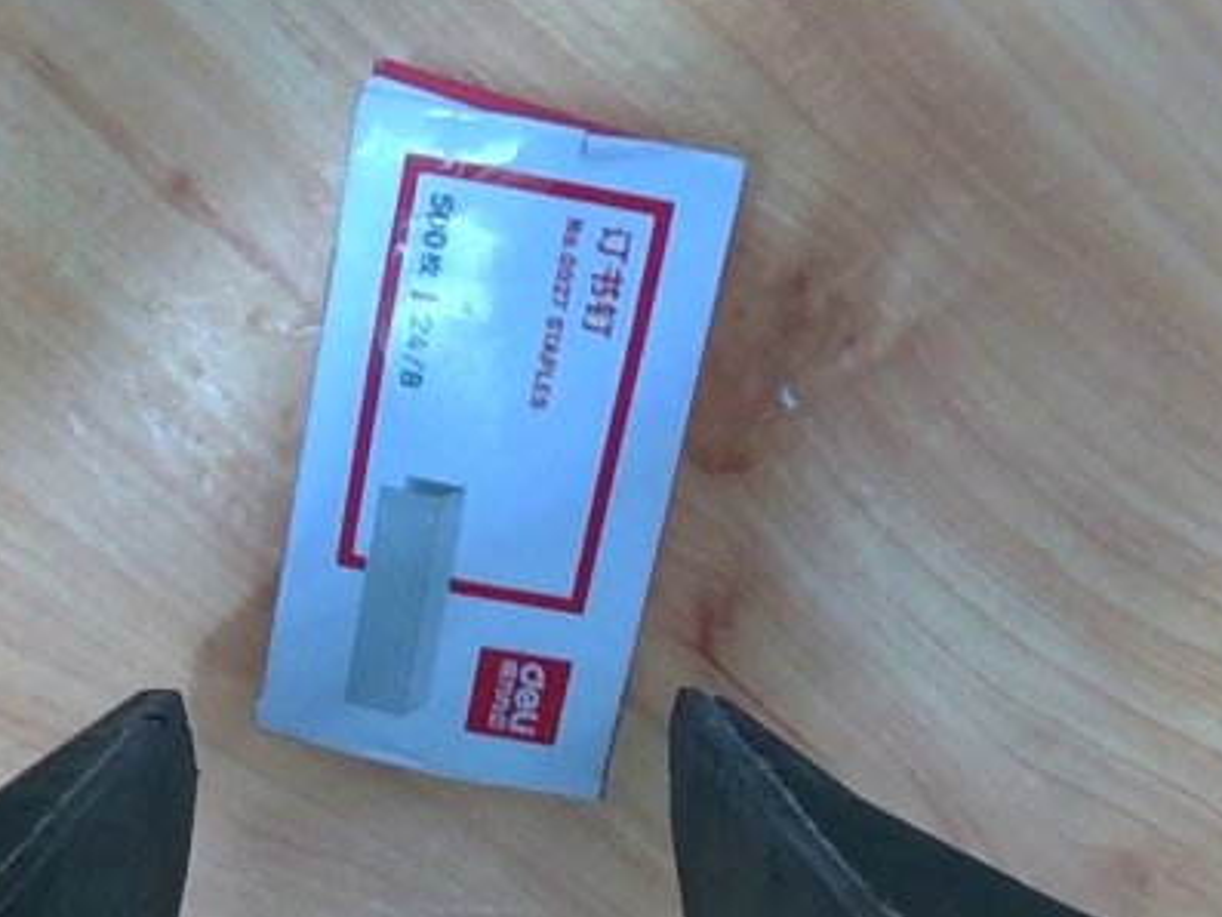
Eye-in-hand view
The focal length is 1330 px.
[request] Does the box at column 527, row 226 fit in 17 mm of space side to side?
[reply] no
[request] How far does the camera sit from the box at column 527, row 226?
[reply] approx. 0.131 m
